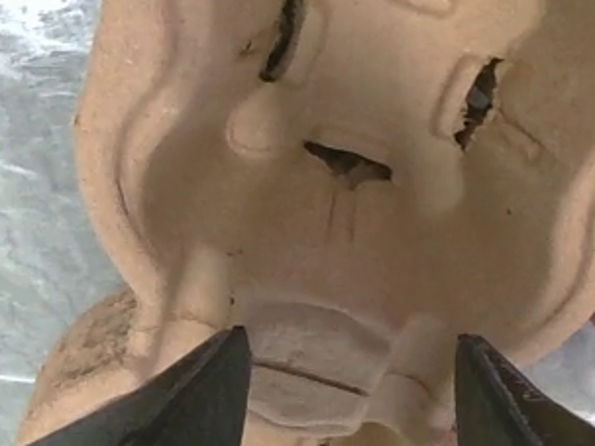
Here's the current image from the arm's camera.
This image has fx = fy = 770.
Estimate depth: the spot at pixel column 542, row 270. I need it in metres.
About 0.148m

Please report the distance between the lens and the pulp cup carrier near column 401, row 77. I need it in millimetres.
About 167mm

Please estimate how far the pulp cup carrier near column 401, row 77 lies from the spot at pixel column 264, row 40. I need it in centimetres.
About 3.1cm

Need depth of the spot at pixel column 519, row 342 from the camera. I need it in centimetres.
About 15.2cm

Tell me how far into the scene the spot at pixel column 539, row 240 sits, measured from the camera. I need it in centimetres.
About 14.9cm

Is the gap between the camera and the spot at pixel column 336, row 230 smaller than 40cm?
Yes

